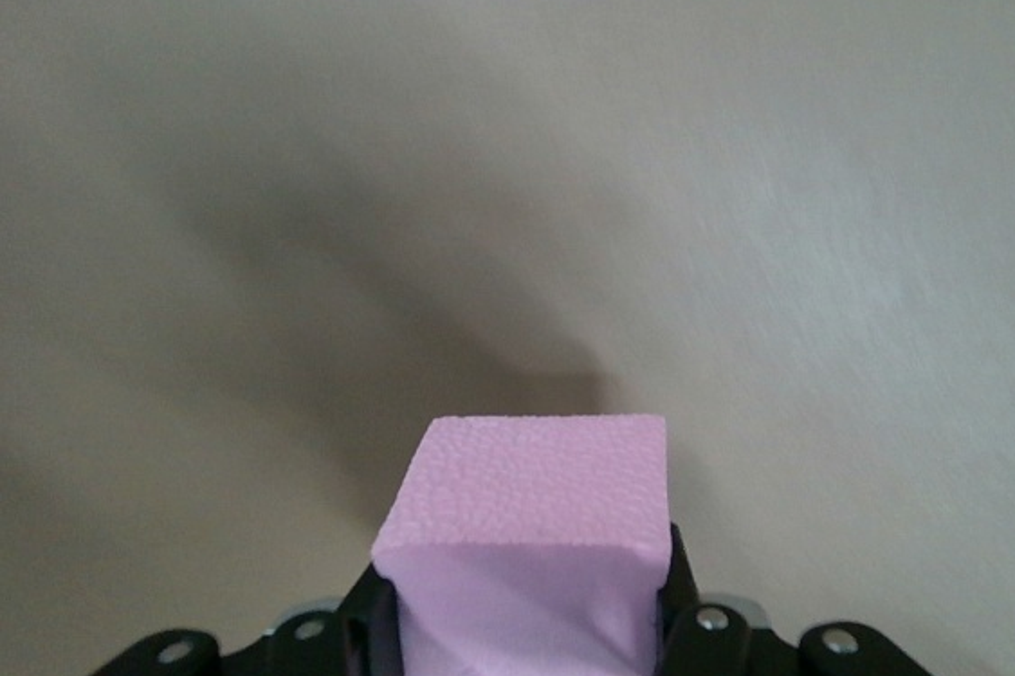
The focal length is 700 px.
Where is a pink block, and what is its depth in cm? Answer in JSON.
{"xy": [523, 548], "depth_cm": 12.6}
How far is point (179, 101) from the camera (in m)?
0.209
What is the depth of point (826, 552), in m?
0.222
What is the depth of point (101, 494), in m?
0.227
